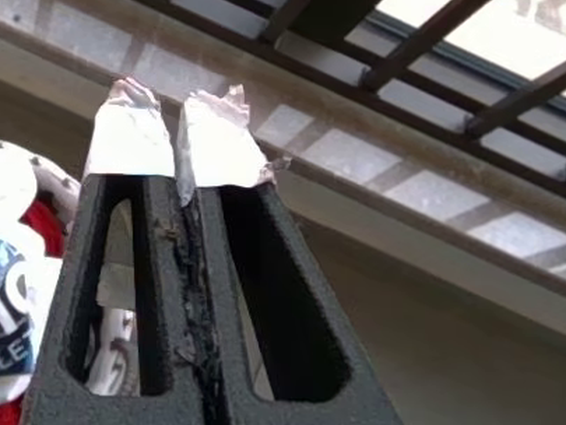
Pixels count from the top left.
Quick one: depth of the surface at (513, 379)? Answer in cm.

About 124 centimetres from the camera.

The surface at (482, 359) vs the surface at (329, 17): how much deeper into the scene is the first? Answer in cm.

38 centimetres behind.

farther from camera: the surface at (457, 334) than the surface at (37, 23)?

yes

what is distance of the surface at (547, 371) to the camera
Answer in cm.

126 centimetres from the camera.

